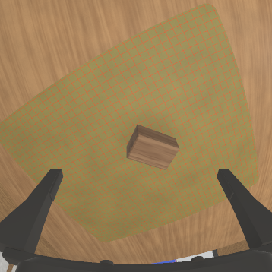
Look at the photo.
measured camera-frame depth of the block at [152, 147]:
0.249 metres
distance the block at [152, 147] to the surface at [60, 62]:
0.155 metres
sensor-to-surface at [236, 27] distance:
0.204 metres
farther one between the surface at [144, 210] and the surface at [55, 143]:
The surface at [144, 210]
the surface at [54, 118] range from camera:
0.254 metres
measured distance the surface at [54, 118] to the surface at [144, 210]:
0.230 metres
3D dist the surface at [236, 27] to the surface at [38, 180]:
0.380 metres
